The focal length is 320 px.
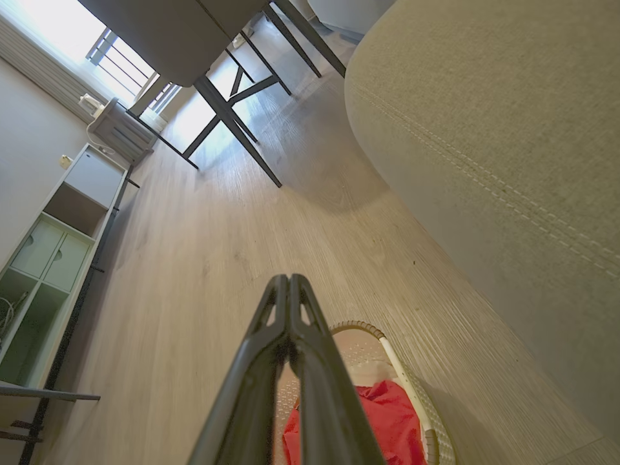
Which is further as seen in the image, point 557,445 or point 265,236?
point 265,236

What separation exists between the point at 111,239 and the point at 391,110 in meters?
2.582

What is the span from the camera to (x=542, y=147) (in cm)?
20.7

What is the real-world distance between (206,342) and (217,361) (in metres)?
0.096

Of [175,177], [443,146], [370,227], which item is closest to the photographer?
[443,146]

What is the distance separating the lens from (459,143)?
10.34 inches

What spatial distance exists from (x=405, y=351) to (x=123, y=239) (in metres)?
2.155

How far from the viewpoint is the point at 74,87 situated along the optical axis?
2.938 metres

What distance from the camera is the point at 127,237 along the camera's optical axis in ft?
6.850

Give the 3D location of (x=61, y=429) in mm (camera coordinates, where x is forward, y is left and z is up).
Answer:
(1228, 1038, -830)

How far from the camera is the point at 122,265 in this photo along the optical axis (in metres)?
1.837

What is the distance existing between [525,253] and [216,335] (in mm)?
835

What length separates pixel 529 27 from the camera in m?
0.229

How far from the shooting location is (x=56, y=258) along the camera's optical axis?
1587 mm

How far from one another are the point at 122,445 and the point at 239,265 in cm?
64.4

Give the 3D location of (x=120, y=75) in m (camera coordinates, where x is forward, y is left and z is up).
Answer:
(3.167, 1.998, 1.657)

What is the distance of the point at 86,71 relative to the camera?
2.981 m

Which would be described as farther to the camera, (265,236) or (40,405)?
(40,405)

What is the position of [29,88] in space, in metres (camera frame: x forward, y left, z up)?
(2.767, 2.685, 1.387)

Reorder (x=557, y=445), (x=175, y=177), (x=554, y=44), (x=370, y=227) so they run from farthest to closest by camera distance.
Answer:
(x=175, y=177)
(x=370, y=227)
(x=557, y=445)
(x=554, y=44)

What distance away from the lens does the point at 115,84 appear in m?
3.156

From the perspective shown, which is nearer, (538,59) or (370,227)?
(538,59)

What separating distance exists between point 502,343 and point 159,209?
1.922 metres
